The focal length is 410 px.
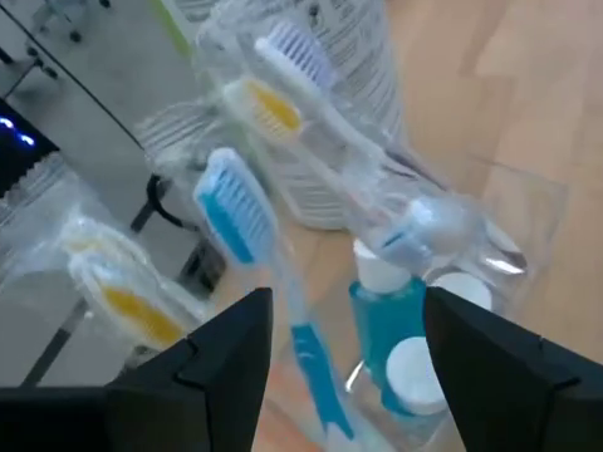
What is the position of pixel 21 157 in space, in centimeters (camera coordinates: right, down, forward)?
(-133.8, -32.8, 195.6)

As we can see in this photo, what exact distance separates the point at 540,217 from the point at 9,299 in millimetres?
1965

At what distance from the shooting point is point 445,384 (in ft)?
0.303

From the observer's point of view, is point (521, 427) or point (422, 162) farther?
point (422, 162)

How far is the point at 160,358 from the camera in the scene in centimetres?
6.8

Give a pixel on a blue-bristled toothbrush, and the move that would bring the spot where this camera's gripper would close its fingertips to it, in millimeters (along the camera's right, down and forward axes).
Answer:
[299, 339], offset (-13, 19, 30)

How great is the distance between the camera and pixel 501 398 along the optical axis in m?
0.070

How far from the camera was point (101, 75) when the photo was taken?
2447 mm

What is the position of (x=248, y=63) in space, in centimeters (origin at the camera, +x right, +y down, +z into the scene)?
(-2.0, -6.0, 15.0)

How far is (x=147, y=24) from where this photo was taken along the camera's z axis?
2.626 m

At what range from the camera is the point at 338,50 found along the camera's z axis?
0.178 metres

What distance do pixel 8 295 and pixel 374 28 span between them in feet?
6.450

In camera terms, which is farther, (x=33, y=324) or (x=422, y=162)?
(x=33, y=324)

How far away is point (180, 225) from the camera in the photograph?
1.495m

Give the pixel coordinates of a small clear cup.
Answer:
[494, 251]

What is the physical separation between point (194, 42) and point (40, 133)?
225.1 centimetres

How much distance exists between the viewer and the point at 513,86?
30.8 centimetres

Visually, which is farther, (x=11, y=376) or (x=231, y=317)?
(x=11, y=376)

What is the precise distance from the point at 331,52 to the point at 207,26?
0.171ft
